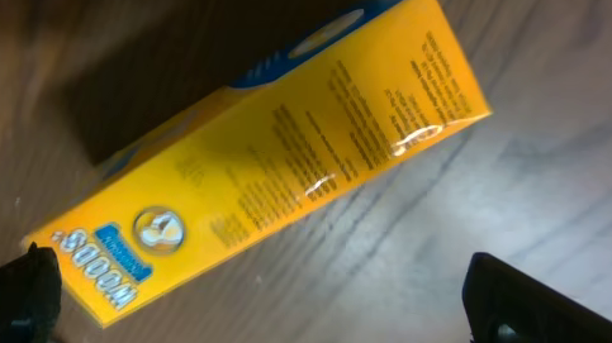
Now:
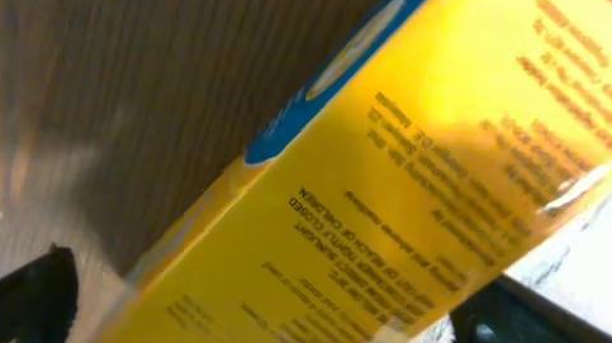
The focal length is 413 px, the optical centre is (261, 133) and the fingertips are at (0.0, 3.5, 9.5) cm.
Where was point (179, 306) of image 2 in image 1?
[185, 163]
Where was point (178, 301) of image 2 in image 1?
[186, 159]
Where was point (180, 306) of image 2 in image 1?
[186, 163]
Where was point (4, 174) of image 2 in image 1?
[17, 100]
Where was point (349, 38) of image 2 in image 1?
[321, 25]
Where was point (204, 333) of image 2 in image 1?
[196, 184]
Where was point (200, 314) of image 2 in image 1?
[197, 171]
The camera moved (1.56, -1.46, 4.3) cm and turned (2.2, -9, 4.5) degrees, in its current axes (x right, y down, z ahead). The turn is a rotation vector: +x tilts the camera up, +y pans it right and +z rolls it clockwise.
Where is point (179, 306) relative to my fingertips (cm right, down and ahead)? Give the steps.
Same point in image 1: (185, 163)
Lens distortion: small
Without the rotation = (185, 163) rotated by (-2.2, 9, -4.5) degrees = (254, 182)
Parallax in y = 182 - 306 = -124 px
Pixels from centre = 182 - 133 = 49 px
Depth = (focal length * move down - pixels from centre * move ahead) / parallax = (413 * (-1.46) - 49 * 4.3) / (-124) = (-602.98 - 210.7) / (-124) = -813.68 / (-124) = 6.6 cm
Right of the camera = (x - centre x) * depth / focal length = (179 - 261) * 6.6 / 413 = -1.3 cm
Down from the camera = (y - centre y) * depth / focal length = (306 - 133) * 6.6 / 413 = 2.8 cm
From the fingertips = (right, down, depth) - fingertips = (-1.3, 2.8, 6.6) - (0.0, 3.5, 9.5) = (-1.3, -0.7, -2.9) cm
Would the fingertips close on that exact spot? no
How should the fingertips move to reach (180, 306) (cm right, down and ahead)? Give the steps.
Same point in image 1: (186, 163)
Lens distortion: small
Without the rotation = (186, 163) rotated by (-2.2, 9, -4.5) degrees = (255, 182)
Parallax in y = 182 - 306 = -124 px
Pixels from centre = 182 - 133 = 49 px
Depth = (focal length * move down - pixels from centre * move ahead) / parallax = (413 * (-1.46) - 49 * 4.3) / (-124) = (-602.98 - 210.7) / (-124) = -813.68 / (-124) = 6.6 cm
Right of the camera = (x - centre x) * depth / focal length = (180 - 261) * 6.6 / 413 = -1.3 cm
Down from the camera = (y - centre y) * depth / focal length = (306 - 133) * 6.6 / 413 = 2.8 cm
From the fingertips = (right, down, depth) - fingertips = (-1.3, 2.8, 6.6) - (0.0, 3.5, 9.5) = (-1.3, -0.7, -2.9) cm
Would the fingertips close on that exact spot? no
